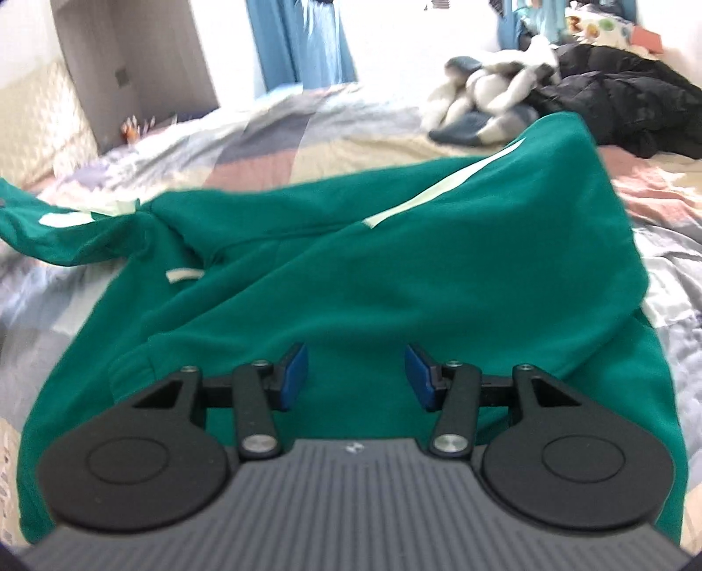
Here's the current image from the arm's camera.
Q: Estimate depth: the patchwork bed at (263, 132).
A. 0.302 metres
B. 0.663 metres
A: B
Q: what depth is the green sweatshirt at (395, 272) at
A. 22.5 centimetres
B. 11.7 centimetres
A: A
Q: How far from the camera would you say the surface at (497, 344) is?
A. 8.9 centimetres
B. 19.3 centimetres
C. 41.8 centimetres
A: B
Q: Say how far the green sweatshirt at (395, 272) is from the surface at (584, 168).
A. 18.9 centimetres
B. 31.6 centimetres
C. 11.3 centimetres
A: A
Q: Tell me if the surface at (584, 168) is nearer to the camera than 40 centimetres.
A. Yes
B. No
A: A
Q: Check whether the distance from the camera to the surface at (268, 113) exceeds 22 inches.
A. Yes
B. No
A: A
